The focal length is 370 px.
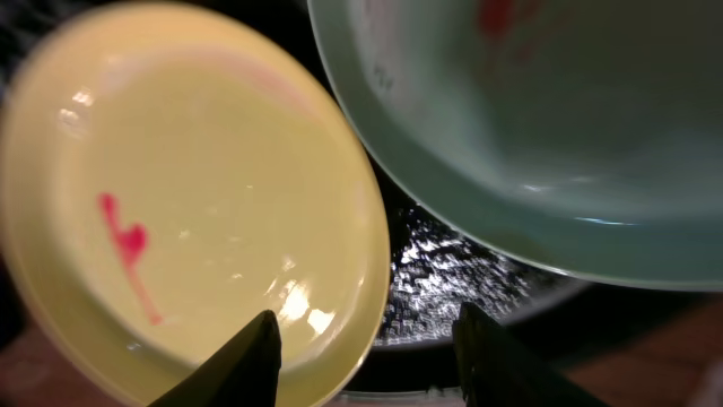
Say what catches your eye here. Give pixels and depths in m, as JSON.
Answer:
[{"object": "yellow plate", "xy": [193, 215], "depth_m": 0.176}, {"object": "wet tray", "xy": [452, 271], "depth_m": 0.157}]

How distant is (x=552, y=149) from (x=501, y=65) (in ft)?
0.12

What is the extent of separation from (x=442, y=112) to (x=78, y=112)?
0.543 ft

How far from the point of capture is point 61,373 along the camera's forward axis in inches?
11.36

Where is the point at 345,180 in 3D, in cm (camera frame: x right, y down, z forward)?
(-0.5, -0.9, 15.0)

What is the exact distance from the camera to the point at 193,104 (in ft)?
0.52

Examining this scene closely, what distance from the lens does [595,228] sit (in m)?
0.13

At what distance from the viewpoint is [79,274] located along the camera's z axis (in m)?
0.20

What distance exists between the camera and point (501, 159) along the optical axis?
0.13 m

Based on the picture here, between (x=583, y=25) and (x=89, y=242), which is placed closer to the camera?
(x=583, y=25)

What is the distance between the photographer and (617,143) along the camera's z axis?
0.12 m

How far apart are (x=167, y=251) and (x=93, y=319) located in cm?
6.1

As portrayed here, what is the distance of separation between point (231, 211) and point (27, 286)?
11.6cm

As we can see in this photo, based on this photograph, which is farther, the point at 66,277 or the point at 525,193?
the point at 66,277

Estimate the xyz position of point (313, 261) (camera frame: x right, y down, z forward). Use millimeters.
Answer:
(-20, 27, 167)

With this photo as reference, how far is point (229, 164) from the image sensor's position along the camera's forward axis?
0.537ft

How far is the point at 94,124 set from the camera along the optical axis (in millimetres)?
172

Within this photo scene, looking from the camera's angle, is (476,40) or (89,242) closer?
(476,40)
